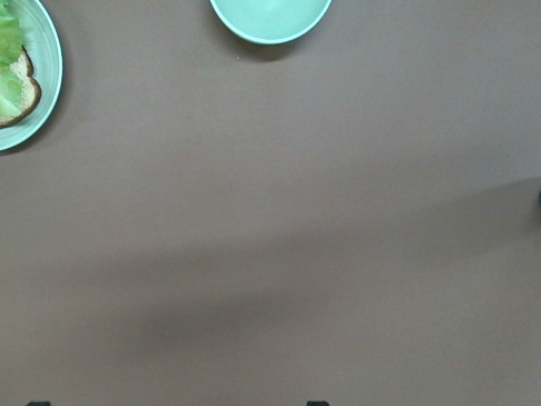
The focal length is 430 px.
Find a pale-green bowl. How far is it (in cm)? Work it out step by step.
Position in the image: (268, 10)
Opposite edges: (215, 10), (325, 10)
Span in the image = 325 - 215 = 110 px
Real span ≈ 11.5 cm
Distance = focal length * real span / span in the image = 430 * 11.5 / 110 = 45.0 cm
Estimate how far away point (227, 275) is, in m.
0.554
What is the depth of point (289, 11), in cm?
47.5
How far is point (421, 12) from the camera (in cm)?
49.2
